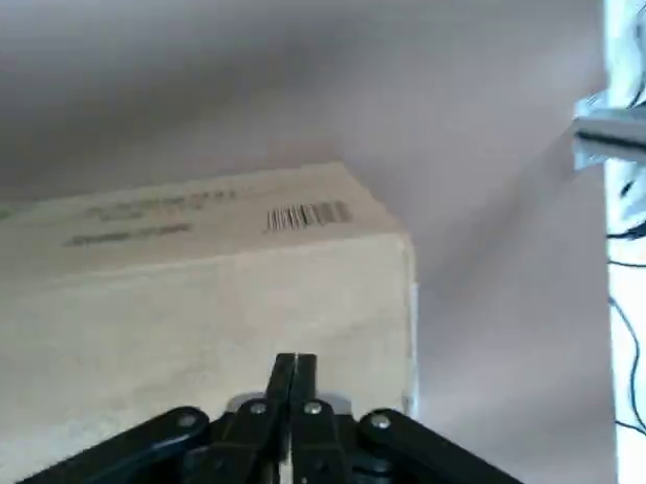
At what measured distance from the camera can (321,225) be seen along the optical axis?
0.254 m

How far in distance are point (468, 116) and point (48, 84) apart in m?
0.395

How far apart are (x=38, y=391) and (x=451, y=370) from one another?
466 millimetres

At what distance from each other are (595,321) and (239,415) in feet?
1.959

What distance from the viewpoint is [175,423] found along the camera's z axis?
0.101 meters

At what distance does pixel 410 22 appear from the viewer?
379 mm

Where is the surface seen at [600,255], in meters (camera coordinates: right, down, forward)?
(0.349, 0.017, 0.511)

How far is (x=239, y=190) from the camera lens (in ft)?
1.154

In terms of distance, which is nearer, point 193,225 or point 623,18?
point 193,225

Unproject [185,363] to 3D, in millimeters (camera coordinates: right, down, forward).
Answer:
(-83, 73, 243)

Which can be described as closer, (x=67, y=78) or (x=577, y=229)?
(x=67, y=78)

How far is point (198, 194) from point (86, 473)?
0.290 metres

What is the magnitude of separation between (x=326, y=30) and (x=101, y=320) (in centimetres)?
30.5

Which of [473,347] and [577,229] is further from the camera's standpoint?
[473,347]

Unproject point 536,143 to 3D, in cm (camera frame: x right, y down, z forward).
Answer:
(23.1, -10.8, 44.1)

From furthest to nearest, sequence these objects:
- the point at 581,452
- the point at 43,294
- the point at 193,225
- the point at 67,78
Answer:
the point at 581,452, the point at 67,78, the point at 193,225, the point at 43,294

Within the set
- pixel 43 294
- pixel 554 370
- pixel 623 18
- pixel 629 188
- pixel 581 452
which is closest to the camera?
pixel 43 294

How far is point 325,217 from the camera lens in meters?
0.269

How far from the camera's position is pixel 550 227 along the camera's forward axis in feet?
1.590

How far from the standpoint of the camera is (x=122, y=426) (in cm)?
25.1

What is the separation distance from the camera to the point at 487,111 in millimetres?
420

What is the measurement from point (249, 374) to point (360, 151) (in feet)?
0.833

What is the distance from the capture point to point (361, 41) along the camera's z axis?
0.378 m
